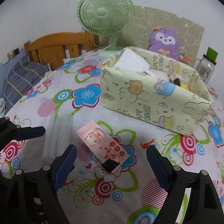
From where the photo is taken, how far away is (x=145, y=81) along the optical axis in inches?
5.35

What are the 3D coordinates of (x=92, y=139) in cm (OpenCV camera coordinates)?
(-3.2, 4.4, 16.8)

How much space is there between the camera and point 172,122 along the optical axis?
168 millimetres

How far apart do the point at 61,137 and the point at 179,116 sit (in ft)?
0.696

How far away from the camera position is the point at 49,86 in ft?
0.933

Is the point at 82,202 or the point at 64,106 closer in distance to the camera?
the point at 82,202

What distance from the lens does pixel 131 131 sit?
0.190 meters

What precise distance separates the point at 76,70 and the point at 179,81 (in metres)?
0.322

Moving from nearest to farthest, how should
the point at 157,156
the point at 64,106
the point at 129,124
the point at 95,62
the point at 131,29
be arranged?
the point at 157,156
the point at 129,124
the point at 64,106
the point at 95,62
the point at 131,29

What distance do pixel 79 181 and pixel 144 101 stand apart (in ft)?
0.521

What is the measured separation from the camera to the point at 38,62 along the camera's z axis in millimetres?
854

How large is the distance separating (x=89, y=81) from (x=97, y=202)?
291 millimetres

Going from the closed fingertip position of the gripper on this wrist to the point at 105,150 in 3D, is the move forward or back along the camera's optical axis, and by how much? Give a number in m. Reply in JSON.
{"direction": "forward", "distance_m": 0.031}

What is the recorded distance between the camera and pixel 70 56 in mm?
680

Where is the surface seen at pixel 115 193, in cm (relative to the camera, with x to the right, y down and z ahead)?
(0.6, 11.5, 11.9)

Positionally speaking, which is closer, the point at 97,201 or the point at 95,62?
the point at 97,201

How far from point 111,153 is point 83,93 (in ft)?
0.555

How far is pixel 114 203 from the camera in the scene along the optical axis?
0.357ft

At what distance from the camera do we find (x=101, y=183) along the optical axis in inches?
5.06

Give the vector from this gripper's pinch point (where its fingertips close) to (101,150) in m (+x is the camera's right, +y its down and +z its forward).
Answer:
(-0.017, 0.015, 0.030)

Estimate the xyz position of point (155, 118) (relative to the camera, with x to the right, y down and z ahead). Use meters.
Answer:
(0.077, 0.011, 0.180)

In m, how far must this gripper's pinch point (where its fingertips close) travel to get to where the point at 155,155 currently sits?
0.056

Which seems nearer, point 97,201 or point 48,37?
point 97,201

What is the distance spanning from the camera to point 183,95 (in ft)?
0.406

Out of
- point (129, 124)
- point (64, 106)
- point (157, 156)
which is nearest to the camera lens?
point (157, 156)

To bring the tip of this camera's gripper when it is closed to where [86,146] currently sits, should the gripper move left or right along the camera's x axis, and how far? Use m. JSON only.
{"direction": "left", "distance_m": 0.043}

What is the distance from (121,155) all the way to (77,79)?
255 mm
